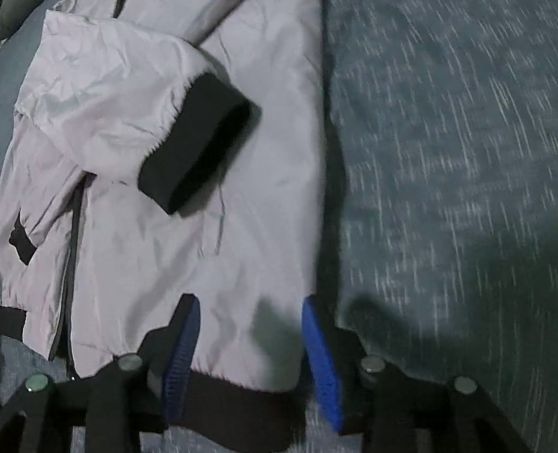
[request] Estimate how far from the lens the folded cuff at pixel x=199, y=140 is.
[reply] about 0.195 m
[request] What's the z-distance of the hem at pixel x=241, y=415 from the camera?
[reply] about 0.153 m
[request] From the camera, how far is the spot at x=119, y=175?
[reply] about 0.229 m
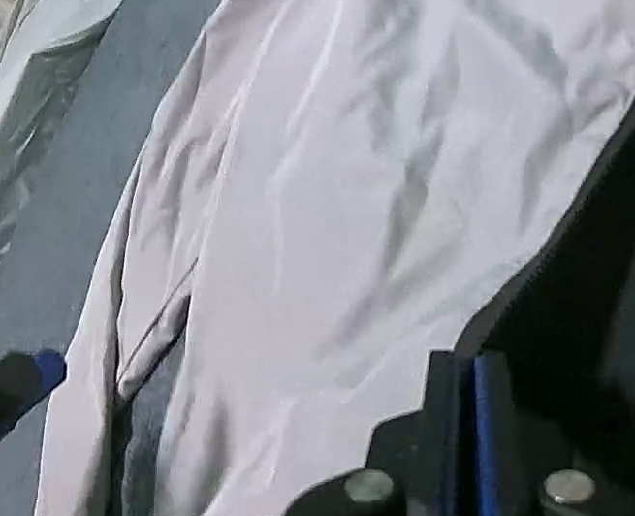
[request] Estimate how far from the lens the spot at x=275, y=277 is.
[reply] about 0.242 m
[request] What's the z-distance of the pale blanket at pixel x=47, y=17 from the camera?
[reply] about 1.028 m
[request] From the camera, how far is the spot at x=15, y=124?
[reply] about 0.893 m
